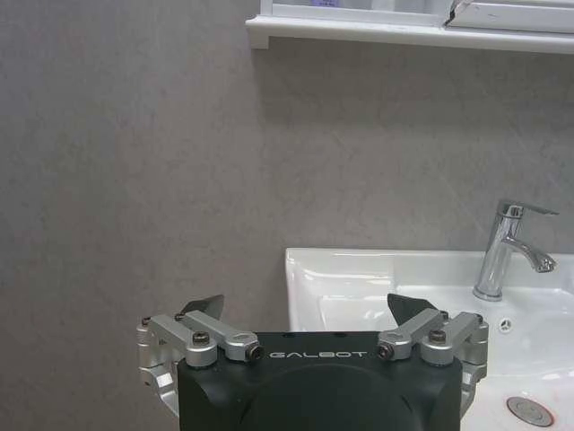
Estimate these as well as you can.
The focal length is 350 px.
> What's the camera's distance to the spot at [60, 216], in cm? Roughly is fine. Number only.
66
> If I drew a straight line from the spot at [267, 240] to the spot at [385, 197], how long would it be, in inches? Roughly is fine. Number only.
10
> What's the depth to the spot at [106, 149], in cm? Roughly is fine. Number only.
63
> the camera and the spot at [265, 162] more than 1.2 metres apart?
No.
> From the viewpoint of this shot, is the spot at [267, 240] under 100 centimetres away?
Yes.
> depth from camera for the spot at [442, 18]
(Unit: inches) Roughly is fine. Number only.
20
